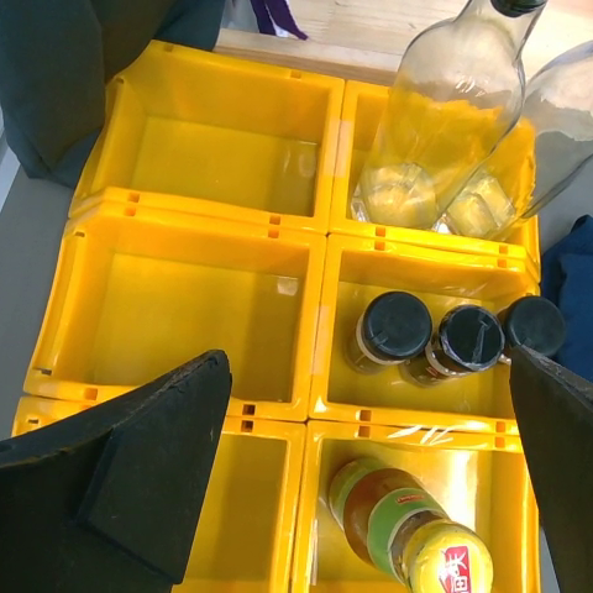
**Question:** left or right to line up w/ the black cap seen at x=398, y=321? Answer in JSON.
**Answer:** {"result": "right"}

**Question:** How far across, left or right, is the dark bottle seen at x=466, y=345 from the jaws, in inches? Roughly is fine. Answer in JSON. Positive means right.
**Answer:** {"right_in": 2}

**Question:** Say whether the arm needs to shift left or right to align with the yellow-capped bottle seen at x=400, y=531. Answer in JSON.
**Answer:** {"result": "right"}

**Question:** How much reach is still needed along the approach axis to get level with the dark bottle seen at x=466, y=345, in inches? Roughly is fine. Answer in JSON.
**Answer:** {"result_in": 3}

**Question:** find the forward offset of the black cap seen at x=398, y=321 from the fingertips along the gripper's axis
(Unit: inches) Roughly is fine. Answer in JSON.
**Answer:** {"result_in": 4}

